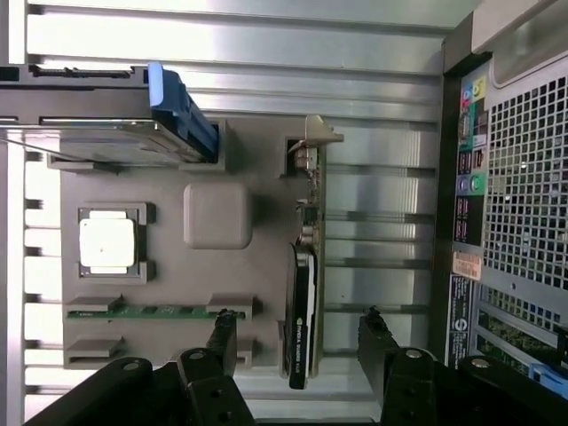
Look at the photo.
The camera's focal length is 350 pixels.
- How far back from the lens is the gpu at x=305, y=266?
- 0.217 m
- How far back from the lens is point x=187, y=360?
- 0.098 m
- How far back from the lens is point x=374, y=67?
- 0.294 m
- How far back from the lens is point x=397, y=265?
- 0.302 m
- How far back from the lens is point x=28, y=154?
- 0.291 m
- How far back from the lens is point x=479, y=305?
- 0.274 m
